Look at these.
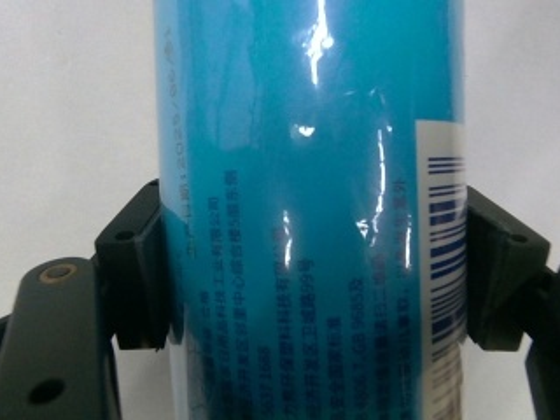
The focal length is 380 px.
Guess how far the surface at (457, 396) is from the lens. 7.9 centimeters
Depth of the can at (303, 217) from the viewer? 6.4 centimeters
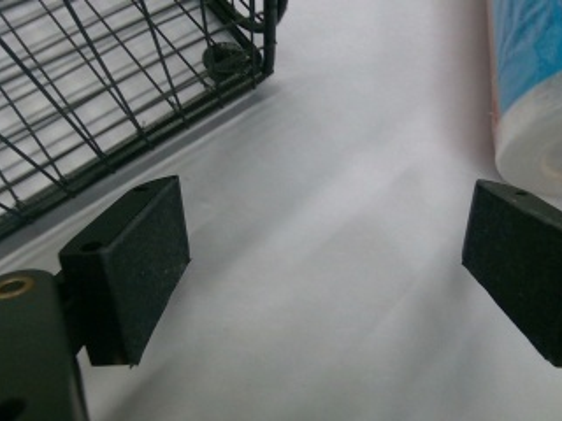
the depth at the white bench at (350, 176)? 12.8 centimeters
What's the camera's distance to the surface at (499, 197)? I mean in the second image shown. 8.5 centimeters
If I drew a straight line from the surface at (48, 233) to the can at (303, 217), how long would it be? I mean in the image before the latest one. 8.9 centimeters
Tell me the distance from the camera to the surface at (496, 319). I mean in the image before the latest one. 8.0 centimeters
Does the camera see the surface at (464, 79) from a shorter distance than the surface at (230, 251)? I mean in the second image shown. nope
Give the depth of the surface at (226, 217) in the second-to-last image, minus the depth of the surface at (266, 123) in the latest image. -6.6 centimeters
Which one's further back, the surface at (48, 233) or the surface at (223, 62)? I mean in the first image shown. the surface at (48, 233)
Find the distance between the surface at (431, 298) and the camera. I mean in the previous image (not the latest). 7.1 centimeters
